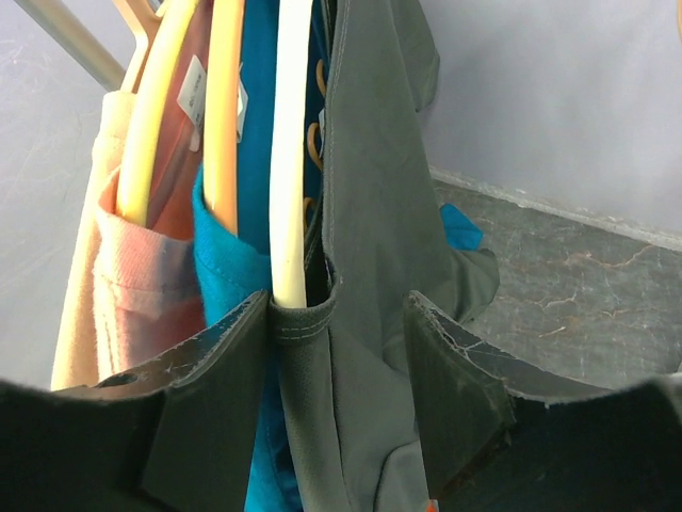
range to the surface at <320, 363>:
14.7 cm
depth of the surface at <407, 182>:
32.6 cm
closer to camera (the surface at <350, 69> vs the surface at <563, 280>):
the surface at <350, 69>
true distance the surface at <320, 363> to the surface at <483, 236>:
48.4 cm
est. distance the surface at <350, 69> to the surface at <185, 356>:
18.1 cm
